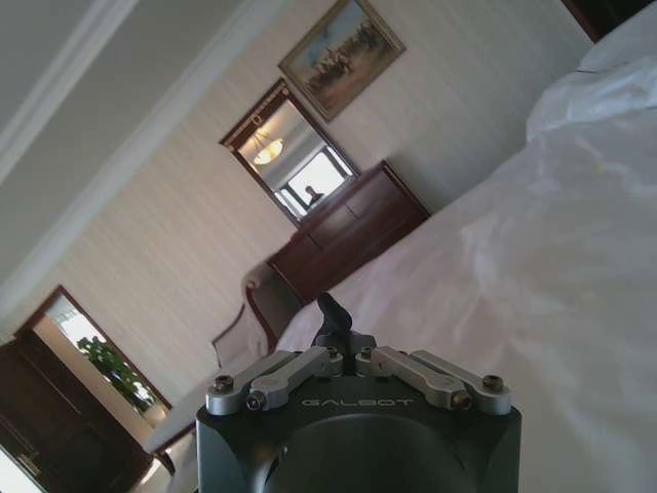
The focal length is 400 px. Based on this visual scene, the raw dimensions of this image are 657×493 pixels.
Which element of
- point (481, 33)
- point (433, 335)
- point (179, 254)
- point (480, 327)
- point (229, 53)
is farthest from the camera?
point (179, 254)

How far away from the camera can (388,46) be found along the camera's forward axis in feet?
9.815

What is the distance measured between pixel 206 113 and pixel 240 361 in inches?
82.38

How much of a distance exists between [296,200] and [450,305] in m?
2.862

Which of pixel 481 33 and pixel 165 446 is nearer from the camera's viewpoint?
pixel 481 33

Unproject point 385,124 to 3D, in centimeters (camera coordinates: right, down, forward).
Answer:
(48.0, -97.7, 313.6)

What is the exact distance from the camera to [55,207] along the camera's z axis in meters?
3.568

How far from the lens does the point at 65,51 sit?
2.360 meters

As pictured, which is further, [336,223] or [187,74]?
[187,74]

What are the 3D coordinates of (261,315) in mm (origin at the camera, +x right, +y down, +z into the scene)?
(-453, 477, 2912)

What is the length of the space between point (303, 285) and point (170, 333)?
1.738 meters

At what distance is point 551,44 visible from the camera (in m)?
2.782

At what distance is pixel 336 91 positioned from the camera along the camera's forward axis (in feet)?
10.309

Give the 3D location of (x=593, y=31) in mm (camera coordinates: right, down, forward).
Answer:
(1784, -1446, 2637)

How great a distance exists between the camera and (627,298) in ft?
1.155

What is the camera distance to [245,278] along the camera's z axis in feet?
9.464

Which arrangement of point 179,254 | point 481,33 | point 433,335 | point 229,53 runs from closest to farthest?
point 433,335
point 481,33
point 229,53
point 179,254

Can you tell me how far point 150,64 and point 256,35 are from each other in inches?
33.45

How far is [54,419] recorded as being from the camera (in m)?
4.116

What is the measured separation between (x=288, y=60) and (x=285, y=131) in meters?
0.550

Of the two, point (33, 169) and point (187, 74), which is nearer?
point (33, 169)

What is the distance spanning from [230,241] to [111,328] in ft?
5.516

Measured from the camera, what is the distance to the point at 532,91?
2.873 m
